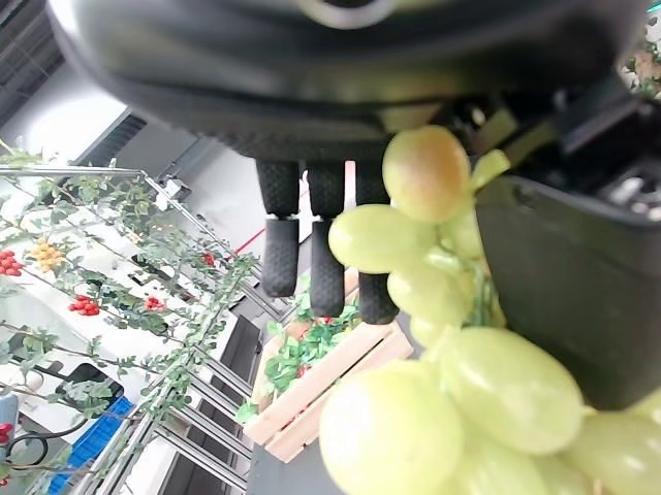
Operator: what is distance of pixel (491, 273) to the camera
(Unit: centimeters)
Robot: 7.3 cm
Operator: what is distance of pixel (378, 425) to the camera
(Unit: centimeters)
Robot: 6.4 cm
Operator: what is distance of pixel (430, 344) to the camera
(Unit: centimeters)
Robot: 9.2 cm
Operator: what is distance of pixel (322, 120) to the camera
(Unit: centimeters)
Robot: 5.8 cm
